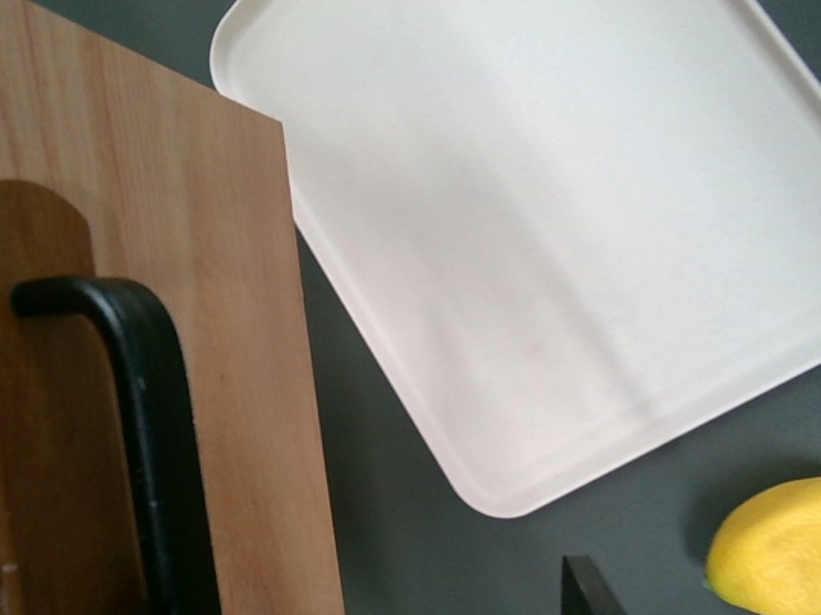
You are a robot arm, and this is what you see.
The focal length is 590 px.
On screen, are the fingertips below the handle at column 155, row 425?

Yes.

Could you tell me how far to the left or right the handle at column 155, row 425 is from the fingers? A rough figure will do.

To line the gripper up with the handle at column 155, row 425, it needs to move 4 cm to the left.

